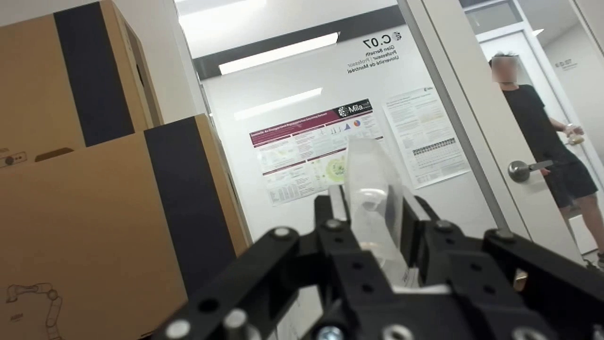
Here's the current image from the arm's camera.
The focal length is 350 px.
(1) Which of the surface at x=356, y=125 and the surface at x=154, y=279 is at the greater distance from the camera?
Solution: The surface at x=356, y=125
(2) Now determine: the surface at x=540, y=154 or the surface at x=510, y=16, which is farther from the camera?
Solution: The surface at x=510, y=16
(3) How far off is the surface at x=262, y=171 from whoever took this picture (meters)?
Solution: Around 2.41 metres
